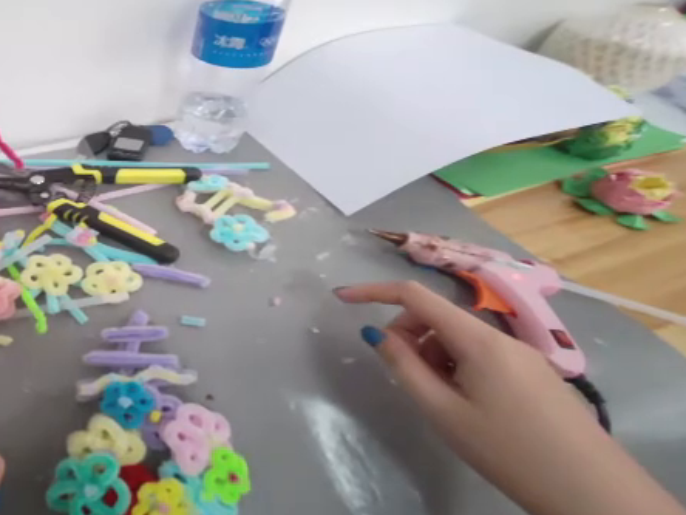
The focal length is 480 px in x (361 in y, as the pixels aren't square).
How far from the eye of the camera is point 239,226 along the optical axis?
367 millimetres

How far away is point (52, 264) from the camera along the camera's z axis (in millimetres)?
293

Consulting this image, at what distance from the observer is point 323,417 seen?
32.9 cm

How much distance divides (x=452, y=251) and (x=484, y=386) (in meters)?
0.164

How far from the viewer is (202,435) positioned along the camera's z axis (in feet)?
0.892

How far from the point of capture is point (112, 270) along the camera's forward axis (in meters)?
0.315

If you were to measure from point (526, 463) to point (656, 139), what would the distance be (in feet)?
1.753

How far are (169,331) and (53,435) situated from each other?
0.100m

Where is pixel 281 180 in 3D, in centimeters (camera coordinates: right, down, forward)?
(-4.4, -8.6, 44.3)

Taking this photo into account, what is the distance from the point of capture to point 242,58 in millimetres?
348

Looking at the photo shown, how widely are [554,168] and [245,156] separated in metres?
0.297

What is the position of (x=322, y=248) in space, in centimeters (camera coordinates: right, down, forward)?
(-1.3, -0.8, 40.6)

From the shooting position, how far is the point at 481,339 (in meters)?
0.284

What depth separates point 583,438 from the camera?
0.268m

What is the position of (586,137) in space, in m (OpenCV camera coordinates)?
(0.207, -0.155, 0.585)

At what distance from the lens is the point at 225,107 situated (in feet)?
1.473
